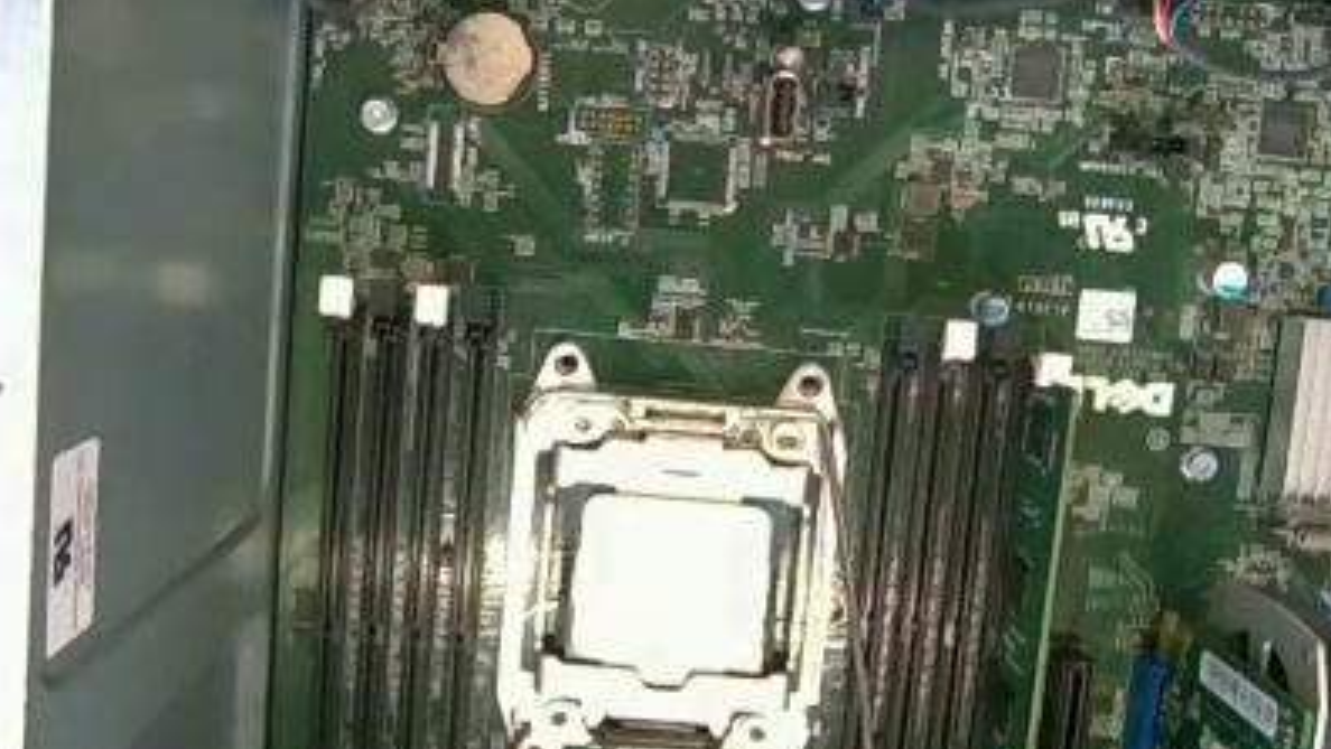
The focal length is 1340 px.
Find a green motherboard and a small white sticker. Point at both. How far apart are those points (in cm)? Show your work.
Green motherboard: pixel (704, 152), depth ≈ 30.5 cm
Small white sticker: pixel (75, 522), depth ≈ 19.9 cm
Difference in the image plane ≈ 12.0 cm
Depth difference = 30.5 - 19.9 = 10.6 cm
Distance = √(difference in the image plane² + depth difference²) = √(12.0² + 10.6²) = 16.0 cm
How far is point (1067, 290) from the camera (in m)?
0.309
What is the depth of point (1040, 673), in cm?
28.4
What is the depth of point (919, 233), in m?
0.307
